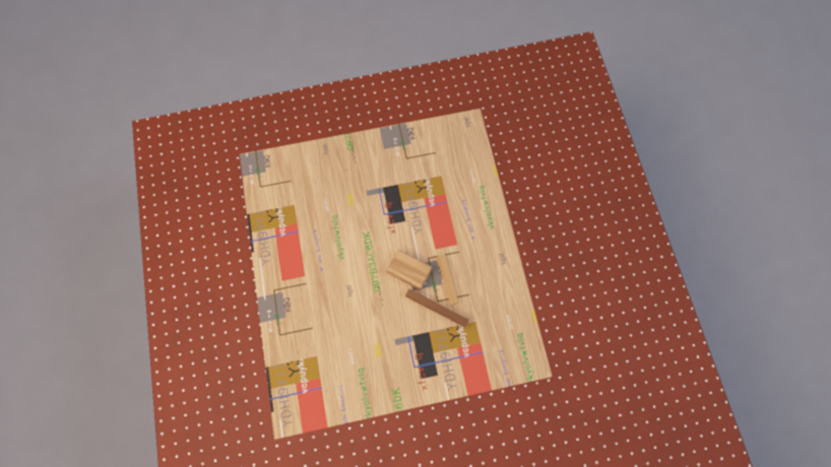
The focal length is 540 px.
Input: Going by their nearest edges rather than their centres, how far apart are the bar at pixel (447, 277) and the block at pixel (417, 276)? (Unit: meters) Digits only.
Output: 0.009
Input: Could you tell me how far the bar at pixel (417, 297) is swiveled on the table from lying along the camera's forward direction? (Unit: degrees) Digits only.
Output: 58
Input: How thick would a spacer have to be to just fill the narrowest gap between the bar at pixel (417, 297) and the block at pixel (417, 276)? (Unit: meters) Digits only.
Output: 0.005
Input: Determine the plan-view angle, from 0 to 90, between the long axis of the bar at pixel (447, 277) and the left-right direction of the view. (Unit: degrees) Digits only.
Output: 75
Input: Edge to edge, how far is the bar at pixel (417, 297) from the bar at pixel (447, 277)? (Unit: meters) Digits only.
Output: 0.006
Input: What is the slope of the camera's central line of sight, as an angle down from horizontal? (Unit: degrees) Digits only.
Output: 74
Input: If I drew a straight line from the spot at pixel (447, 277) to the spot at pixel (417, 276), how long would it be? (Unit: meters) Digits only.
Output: 0.038
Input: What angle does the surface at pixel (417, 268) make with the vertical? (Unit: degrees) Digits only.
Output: 90
